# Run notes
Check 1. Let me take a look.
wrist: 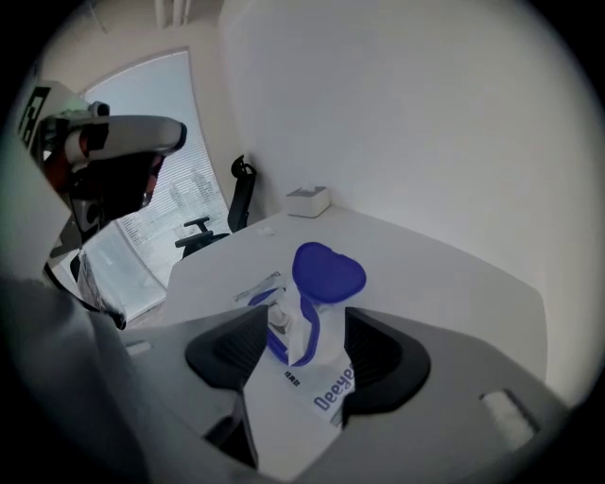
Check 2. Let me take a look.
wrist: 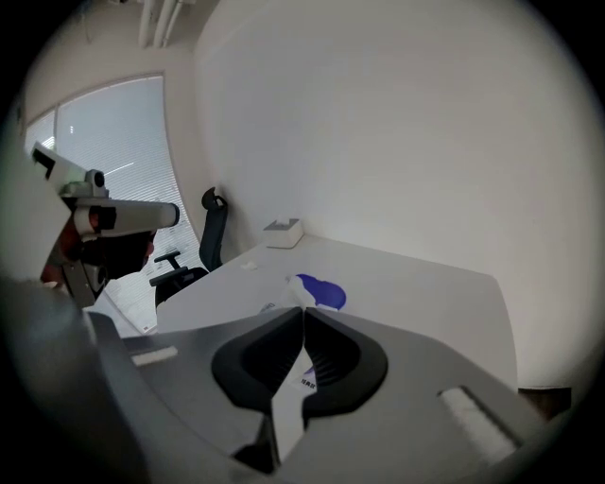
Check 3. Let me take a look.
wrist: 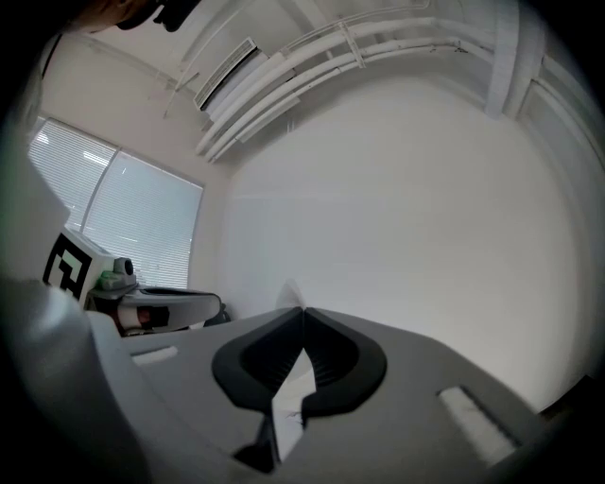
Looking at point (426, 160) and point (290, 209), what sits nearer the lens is point (426, 160).
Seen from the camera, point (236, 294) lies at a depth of 1.065 m.
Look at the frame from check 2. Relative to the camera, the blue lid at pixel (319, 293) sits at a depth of 0.229 m.
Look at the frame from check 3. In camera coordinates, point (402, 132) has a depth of 0.642 m.
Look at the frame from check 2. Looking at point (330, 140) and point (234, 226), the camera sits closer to point (330, 140).
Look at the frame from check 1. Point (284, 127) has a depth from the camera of 0.504 m.
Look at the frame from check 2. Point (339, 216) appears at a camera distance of 0.448 m.
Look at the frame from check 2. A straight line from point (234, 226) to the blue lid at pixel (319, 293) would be 1.021 m long.
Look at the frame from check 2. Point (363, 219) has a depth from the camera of 0.400 m.
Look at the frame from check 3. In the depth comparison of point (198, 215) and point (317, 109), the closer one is point (317, 109).
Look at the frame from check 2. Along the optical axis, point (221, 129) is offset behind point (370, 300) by 0.390 m.
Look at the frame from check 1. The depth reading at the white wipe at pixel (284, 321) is 0.147 m.
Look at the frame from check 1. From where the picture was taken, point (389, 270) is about 0.235 m away.
